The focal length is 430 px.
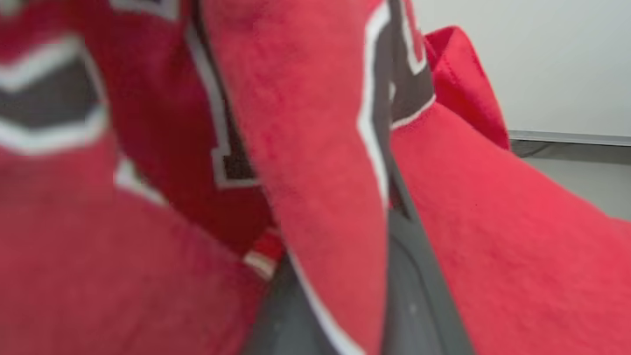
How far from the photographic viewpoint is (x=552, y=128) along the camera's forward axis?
0.69 metres

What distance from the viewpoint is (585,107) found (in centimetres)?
64.7

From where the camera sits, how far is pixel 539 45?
23.64 inches

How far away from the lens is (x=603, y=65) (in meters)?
0.59

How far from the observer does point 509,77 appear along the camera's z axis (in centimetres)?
65.6

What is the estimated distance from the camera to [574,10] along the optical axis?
547mm
